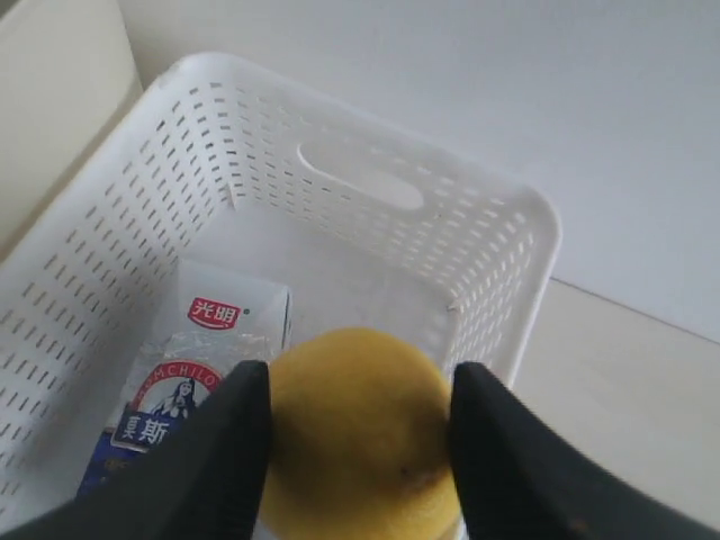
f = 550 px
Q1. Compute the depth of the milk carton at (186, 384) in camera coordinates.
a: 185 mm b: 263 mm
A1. a

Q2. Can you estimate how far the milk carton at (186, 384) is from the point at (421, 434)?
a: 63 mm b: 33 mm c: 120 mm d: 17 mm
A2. c

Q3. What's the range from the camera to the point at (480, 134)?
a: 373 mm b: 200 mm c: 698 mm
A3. b

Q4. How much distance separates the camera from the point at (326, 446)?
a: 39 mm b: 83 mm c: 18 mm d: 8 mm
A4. b

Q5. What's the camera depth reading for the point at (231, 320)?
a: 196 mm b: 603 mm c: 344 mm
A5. a

